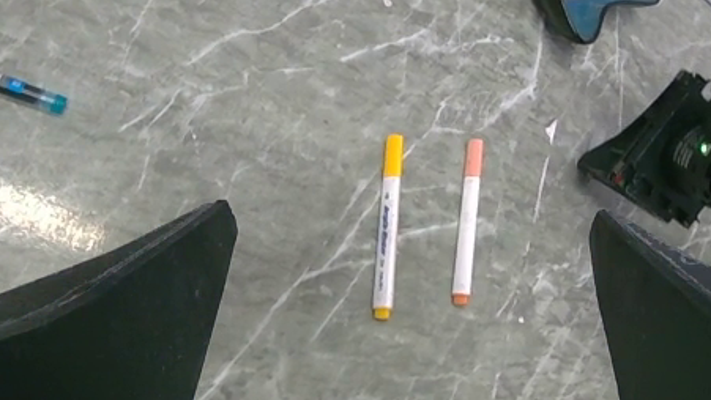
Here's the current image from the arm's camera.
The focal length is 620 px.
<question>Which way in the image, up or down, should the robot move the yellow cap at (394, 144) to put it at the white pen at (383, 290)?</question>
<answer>down</answer>
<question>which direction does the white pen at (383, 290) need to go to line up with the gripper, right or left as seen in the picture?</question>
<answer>right</answer>
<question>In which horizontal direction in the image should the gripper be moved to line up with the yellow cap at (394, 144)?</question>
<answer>left</answer>
